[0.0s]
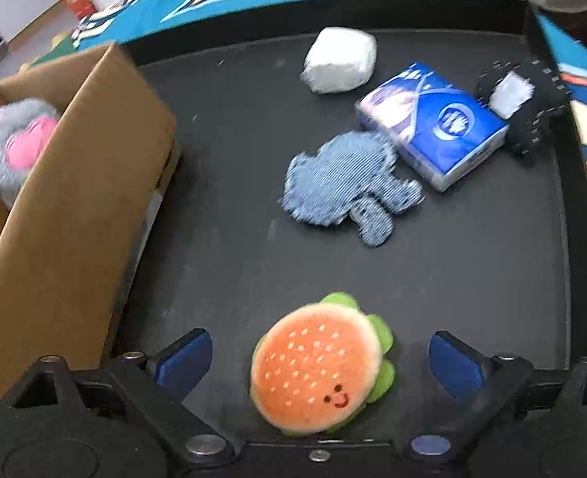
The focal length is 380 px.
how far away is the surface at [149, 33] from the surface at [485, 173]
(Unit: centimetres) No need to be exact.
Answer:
31cm.
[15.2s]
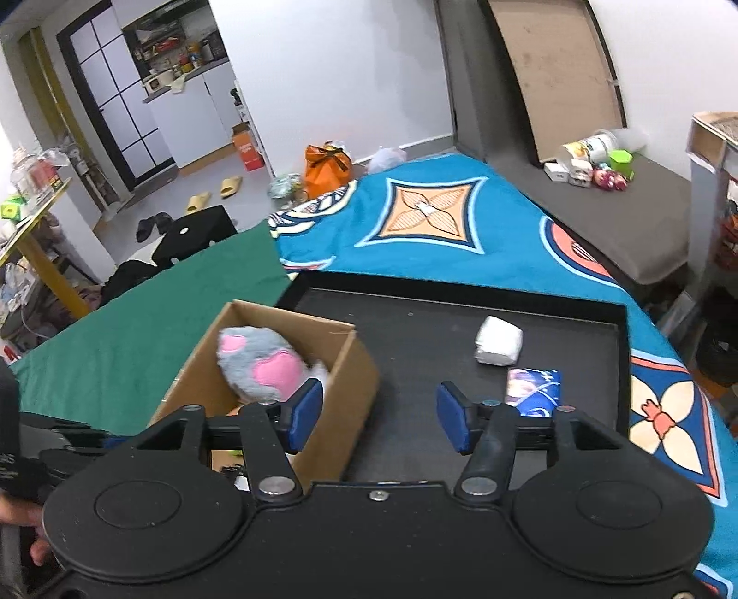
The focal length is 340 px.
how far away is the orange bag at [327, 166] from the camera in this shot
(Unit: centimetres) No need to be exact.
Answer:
133cm.
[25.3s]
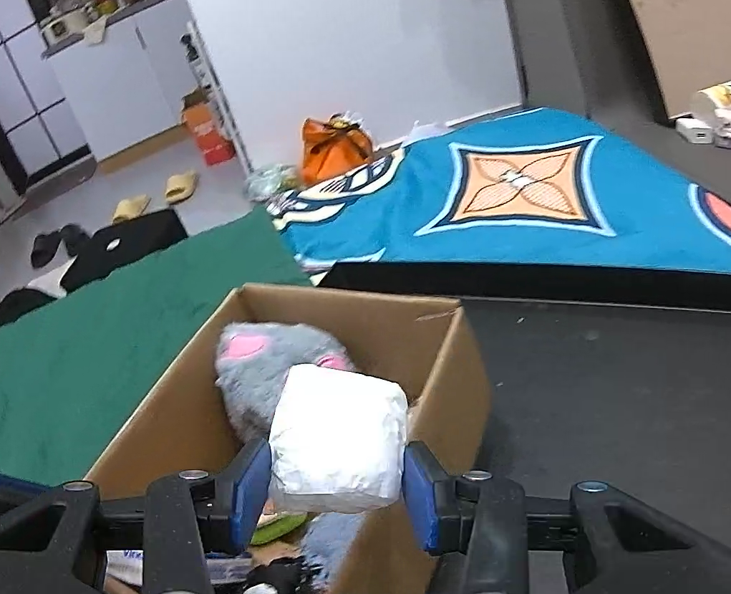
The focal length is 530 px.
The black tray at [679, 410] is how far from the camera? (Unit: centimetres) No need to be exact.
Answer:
29cm.
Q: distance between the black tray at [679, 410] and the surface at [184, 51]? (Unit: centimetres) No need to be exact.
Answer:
266cm.
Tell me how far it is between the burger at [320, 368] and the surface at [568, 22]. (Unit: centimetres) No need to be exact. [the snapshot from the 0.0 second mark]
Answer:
42cm.
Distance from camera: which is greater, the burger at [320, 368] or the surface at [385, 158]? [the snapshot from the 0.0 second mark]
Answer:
The surface at [385, 158].
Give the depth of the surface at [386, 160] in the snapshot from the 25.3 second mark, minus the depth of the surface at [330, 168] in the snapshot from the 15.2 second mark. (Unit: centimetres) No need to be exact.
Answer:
-67cm.
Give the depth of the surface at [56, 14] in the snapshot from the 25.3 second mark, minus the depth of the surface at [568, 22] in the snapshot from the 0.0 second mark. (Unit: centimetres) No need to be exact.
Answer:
197cm.
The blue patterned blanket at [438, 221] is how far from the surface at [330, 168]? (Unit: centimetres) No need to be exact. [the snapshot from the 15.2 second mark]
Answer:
96cm.
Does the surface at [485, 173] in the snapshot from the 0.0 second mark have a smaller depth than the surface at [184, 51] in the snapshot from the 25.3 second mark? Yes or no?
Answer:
Yes.
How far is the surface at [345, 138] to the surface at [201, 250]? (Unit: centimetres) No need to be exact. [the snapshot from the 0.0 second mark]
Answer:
10cm.
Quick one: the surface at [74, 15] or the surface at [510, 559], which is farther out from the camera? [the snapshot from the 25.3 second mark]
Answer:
The surface at [74, 15].
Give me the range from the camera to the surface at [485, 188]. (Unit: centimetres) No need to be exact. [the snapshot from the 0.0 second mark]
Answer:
19cm.
